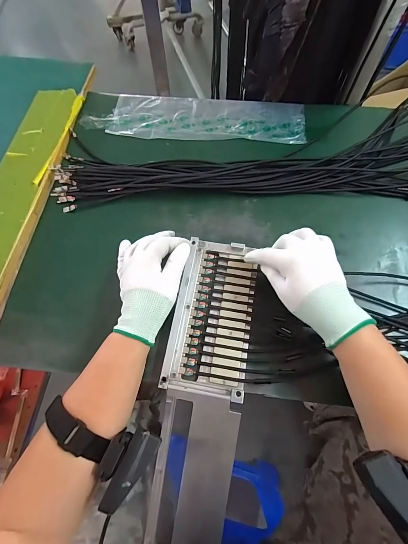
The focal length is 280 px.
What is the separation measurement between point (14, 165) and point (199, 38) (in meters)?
1.901

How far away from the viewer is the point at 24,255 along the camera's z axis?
0.415 m

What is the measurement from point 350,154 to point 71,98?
497 millimetres

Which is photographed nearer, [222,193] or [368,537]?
[368,537]

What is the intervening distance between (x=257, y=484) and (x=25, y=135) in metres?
0.986

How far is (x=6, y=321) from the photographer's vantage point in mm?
381

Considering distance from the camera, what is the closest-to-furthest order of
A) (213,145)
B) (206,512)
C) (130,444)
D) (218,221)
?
1. (130,444)
2. (206,512)
3. (218,221)
4. (213,145)

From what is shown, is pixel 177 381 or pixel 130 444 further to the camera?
pixel 177 381

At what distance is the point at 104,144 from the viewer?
49.6cm

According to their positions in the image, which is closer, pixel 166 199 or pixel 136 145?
pixel 166 199

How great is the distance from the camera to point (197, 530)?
327 mm

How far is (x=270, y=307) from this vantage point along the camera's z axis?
14.75 inches

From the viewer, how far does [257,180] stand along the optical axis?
450 millimetres

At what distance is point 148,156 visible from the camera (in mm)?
496

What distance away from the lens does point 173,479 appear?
33.1cm

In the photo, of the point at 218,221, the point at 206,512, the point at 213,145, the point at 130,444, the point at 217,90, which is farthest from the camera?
the point at 217,90

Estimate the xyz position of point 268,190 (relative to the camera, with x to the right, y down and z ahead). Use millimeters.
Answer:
(101, -128, 447)

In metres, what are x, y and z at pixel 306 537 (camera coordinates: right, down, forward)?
(0.127, 0.328, 0.351)

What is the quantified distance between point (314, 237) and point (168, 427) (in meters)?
0.284

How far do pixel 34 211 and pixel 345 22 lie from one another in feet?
1.788

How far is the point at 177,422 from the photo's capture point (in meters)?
0.330

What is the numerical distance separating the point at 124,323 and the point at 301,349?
215mm

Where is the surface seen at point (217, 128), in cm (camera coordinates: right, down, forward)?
(2.3, -25.1, 49.5)
